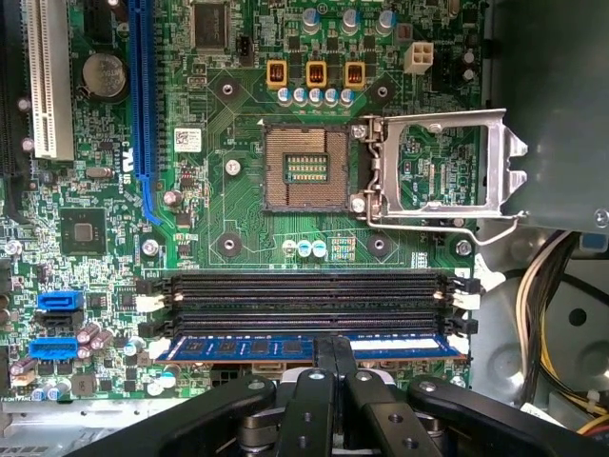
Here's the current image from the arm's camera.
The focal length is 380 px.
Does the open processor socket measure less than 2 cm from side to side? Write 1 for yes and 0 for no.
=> 0
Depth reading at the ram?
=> 17.5 cm
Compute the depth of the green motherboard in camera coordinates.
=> 18.7 cm
